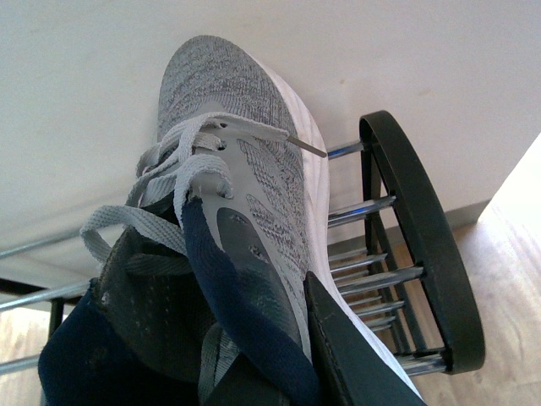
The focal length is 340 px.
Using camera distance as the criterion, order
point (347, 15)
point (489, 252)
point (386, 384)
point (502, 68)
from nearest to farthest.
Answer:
1. point (386, 384)
2. point (347, 15)
3. point (502, 68)
4. point (489, 252)

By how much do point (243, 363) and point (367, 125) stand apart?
0.637 feet

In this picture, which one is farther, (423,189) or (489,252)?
(489,252)

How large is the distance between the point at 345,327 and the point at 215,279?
0.096ft

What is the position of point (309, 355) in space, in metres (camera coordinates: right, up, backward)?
(0.008, -0.030, -0.068)

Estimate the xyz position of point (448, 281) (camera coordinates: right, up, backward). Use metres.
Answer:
(0.089, -0.037, -0.168)

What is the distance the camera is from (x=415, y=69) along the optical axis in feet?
0.929

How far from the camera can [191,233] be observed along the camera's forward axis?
0.227ft

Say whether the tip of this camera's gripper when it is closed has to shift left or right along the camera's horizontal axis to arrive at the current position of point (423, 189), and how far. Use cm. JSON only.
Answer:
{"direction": "right", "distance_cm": 7.6}

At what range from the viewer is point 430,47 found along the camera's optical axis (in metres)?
0.267

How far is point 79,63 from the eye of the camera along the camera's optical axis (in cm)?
22.6

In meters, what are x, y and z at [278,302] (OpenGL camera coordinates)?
(0.002, -0.020, -0.070)

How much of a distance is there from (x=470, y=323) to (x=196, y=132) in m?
0.159

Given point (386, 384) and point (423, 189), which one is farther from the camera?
point (423, 189)

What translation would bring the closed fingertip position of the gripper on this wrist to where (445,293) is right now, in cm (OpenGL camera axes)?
(8.0, -2.1, -6.8)

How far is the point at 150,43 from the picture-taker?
0.219m

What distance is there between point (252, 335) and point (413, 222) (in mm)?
144

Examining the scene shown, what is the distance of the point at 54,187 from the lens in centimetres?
33.4

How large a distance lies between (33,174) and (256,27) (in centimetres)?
24.9

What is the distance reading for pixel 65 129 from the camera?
0.902 feet

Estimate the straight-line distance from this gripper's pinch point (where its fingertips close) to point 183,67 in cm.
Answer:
17.6

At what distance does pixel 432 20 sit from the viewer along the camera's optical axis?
0.804ft

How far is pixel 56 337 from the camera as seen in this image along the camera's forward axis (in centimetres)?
6.9

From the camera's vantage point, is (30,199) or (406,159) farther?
(30,199)

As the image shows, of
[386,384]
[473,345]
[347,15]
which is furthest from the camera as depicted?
[347,15]

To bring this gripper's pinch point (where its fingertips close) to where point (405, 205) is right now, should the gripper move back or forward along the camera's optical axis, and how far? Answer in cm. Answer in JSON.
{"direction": "forward", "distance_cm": 8.5}

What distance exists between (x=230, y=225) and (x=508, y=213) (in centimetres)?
82.5
